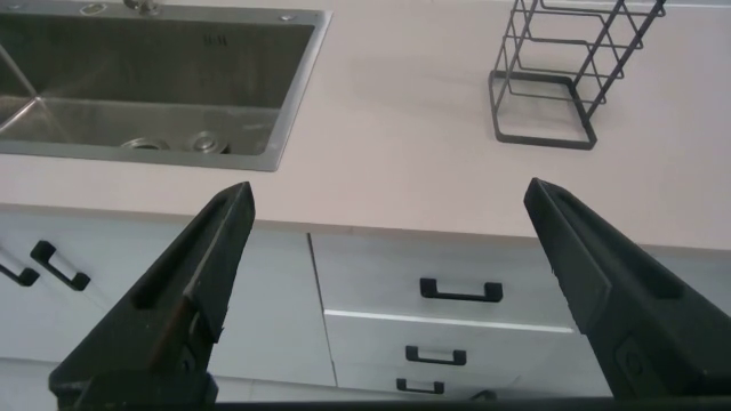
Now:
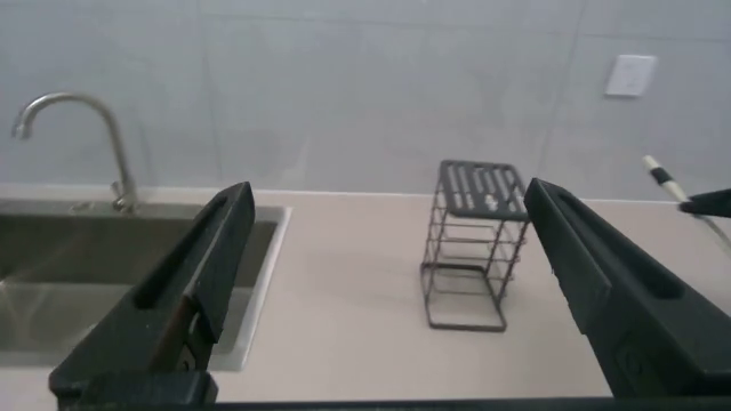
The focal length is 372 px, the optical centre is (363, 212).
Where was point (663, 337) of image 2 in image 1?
on the gripper
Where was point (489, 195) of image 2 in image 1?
out of view
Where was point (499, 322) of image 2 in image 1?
[586, 137]
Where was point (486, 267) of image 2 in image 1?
[574, 80]
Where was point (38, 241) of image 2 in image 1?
[60, 52]
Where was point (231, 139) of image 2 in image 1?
out of view
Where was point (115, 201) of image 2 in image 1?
[127, 0]
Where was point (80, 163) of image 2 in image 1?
out of view
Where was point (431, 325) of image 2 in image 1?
[499, 139]
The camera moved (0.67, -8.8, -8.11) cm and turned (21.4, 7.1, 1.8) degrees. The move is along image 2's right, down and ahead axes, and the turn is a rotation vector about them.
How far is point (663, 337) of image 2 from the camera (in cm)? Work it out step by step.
Same point in image 1: it moves with the camera, so can't triangulate
Depth by eye ≈ 7.1 cm
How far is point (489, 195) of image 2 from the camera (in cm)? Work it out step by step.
Same point in image 1: out of view, so can't triangulate
Depth by eye ≈ 48.7 cm
